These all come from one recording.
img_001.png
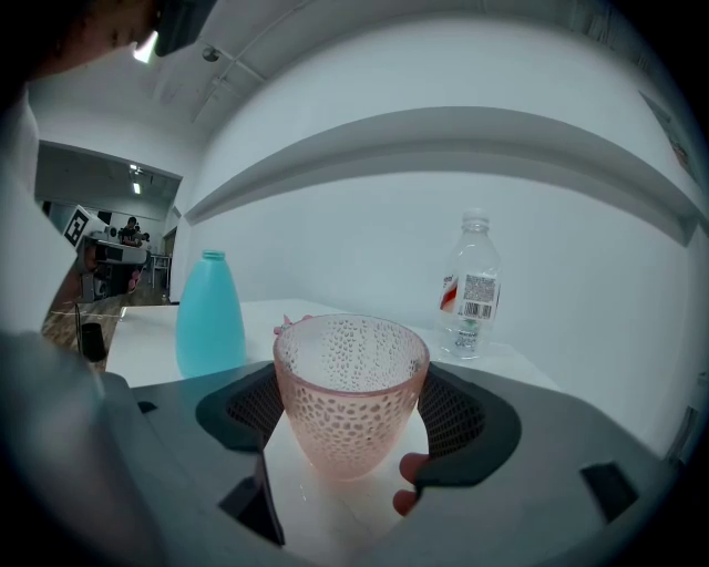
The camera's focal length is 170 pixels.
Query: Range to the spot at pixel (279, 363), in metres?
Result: 0.066 m
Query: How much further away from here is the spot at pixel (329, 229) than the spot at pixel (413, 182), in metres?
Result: 0.167 m
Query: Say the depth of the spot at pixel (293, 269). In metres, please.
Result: 0.822 m
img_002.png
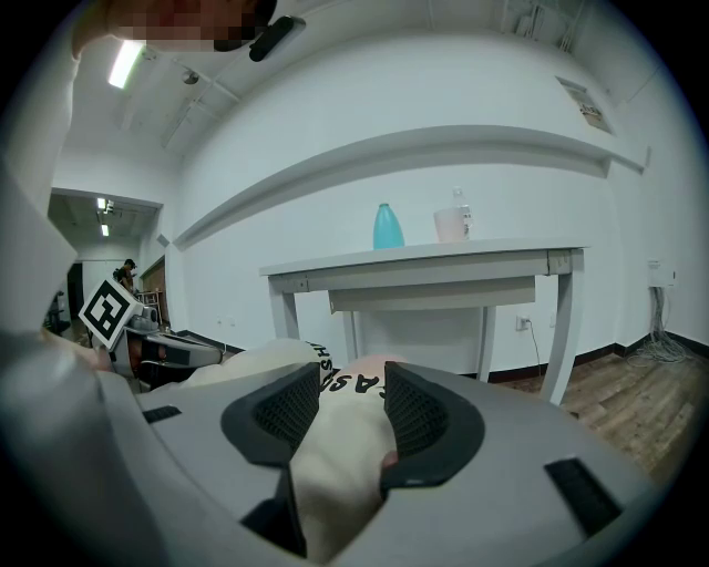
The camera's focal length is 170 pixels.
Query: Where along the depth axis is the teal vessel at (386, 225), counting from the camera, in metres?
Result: 0.406 m
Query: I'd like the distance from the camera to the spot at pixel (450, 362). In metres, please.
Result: 0.836 m
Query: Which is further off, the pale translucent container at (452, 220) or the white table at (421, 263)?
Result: the pale translucent container
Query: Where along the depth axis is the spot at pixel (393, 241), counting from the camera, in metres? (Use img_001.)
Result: 0.590 m
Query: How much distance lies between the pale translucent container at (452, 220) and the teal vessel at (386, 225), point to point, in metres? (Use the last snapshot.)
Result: 0.168 m
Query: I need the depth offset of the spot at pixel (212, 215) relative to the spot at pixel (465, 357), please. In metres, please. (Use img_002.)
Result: 0.651 m
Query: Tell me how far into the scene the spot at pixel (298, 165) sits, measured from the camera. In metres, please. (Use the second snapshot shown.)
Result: 0.989 m
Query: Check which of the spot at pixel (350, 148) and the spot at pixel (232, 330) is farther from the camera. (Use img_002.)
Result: the spot at pixel (232, 330)
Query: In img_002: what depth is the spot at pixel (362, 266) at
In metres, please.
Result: 0.353 m
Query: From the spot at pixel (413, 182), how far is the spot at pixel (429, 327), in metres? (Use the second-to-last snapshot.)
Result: 0.528 m
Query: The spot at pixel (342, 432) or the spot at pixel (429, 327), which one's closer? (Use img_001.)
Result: the spot at pixel (342, 432)
